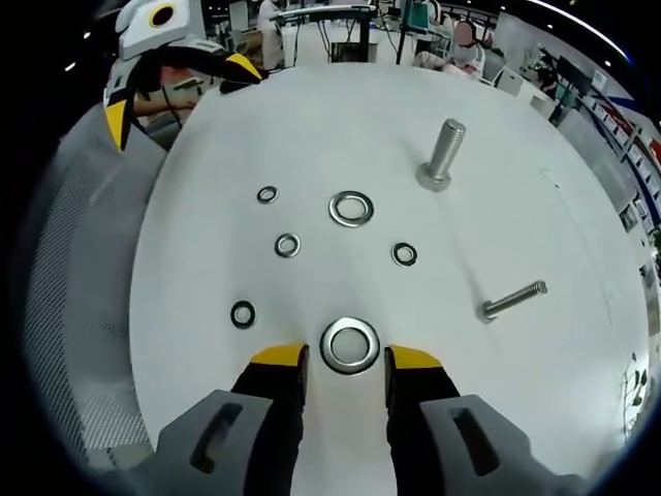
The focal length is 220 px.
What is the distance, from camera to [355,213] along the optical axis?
0.546 ft

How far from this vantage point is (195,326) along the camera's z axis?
0.124m

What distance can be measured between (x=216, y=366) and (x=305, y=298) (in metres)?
0.077

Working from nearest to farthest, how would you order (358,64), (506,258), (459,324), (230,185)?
1. (459,324)
2. (506,258)
3. (230,185)
4. (358,64)

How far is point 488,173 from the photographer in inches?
7.90

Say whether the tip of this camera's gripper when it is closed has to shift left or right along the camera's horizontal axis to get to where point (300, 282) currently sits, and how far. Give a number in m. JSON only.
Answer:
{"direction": "left", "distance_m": 0.029}

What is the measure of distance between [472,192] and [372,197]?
10.7cm

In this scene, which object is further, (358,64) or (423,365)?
(358,64)

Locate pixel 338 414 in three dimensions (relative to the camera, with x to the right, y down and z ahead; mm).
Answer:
(0, 95, 102)

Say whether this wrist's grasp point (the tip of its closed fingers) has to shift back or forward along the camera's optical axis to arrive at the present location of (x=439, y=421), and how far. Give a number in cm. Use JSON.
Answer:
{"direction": "back", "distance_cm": 8.0}

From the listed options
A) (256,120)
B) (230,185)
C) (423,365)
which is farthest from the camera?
(256,120)

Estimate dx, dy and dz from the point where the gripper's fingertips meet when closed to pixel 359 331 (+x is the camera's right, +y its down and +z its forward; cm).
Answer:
(0.9, -1.4, 0.1)

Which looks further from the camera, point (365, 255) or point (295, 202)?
point (295, 202)

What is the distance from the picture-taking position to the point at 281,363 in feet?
0.283

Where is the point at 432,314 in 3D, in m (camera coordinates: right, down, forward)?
(0.062, 0.041, 0.131)

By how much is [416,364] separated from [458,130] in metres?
0.162

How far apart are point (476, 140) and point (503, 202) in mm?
121

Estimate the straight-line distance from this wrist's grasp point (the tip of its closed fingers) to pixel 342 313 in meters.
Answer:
0.025

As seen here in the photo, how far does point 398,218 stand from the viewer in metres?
0.165

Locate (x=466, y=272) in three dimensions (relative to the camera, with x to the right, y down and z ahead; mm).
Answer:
(96, 15, 144)

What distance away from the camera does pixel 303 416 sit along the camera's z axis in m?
0.101

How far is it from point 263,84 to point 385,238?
402 mm

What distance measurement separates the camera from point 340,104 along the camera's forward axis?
10.12 inches

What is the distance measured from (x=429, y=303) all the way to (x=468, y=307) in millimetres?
32

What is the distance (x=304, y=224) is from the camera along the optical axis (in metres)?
0.162

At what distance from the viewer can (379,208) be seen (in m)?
0.169

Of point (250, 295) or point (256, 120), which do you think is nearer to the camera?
point (250, 295)
